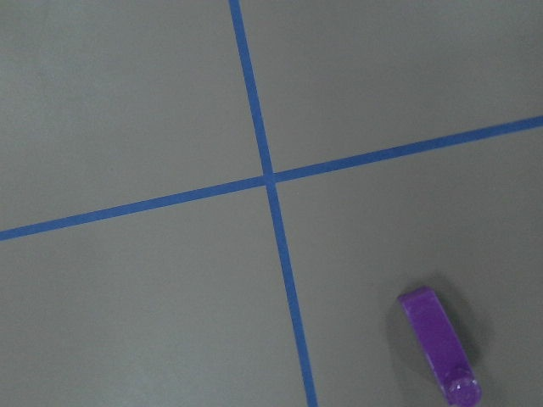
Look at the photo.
Please report the distance between the lens and the surface at (x=95, y=281). I'd say 412 mm.
The surface at (x=397, y=328) to the surface at (x=347, y=60), how far? My estimate is 265 mm.
In this picture, how far from the camera is the surface at (x=277, y=133)? Somewhere near 390 mm.
How far back from the lens is the surface at (x=117, y=26)? 402 mm from the camera.
What's the distance from my viewpoint to the surface at (x=347, y=60)? The depth is 382 mm.
Say the depth of the surface at (x=30, y=231). The depth is 417 mm.
